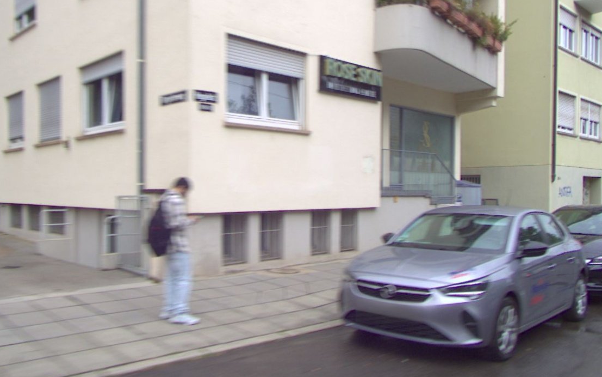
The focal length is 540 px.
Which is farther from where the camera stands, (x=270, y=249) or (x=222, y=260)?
(x=270, y=249)

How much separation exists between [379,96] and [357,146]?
1233 mm

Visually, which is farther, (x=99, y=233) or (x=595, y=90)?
(x=595, y=90)

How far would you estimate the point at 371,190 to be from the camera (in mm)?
11991

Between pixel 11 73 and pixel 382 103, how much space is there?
32.4ft

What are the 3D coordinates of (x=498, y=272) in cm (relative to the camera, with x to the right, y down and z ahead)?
(185, 77, 543)

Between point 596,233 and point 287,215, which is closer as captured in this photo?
point 596,233

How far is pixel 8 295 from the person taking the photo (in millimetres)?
6808

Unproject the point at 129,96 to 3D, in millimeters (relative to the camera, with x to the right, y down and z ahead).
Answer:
(-3169, -1629, 9655)

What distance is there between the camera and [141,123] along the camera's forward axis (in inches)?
361

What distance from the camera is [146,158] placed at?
30.5ft

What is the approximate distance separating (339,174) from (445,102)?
7069 mm

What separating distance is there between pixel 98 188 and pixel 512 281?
26.3 ft

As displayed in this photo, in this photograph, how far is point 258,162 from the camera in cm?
949

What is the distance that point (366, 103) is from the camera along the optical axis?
38.8ft

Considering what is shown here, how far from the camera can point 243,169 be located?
9.22 metres

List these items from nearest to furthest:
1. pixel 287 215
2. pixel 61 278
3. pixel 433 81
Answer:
pixel 61 278 < pixel 287 215 < pixel 433 81

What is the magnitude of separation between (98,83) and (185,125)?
4.26 meters

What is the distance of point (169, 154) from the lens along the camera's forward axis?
347 inches

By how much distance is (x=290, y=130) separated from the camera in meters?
10.0

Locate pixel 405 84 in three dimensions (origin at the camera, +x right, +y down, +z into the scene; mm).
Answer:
(2821, -2720, 15347)

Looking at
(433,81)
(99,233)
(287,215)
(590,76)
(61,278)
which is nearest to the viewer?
(61,278)

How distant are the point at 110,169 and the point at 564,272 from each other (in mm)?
7707
